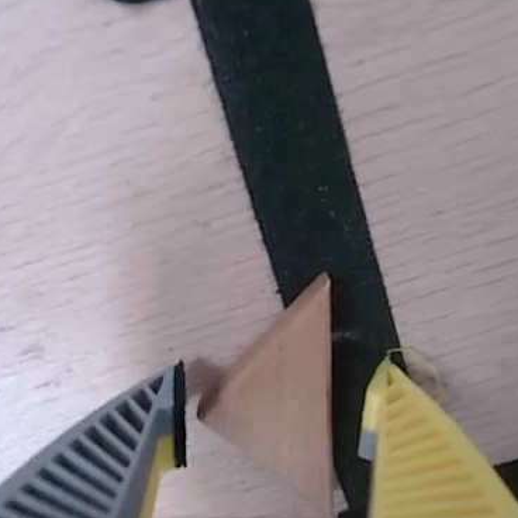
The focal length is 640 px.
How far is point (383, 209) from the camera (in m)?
0.111
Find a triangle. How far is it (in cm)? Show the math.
Location: (276, 410)
Edge pixels: (198, 400), (330, 396)
Size in pixels = sqrt((330 - 198)^2 + (400 - 396)^2) = 132 px
Real size ≈ 2.5 cm
Depth = focal length * real size / size in pixels = 640 * 2.5 / 132 = 12.1 cm
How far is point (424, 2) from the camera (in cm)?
10.2
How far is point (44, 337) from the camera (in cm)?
11.9
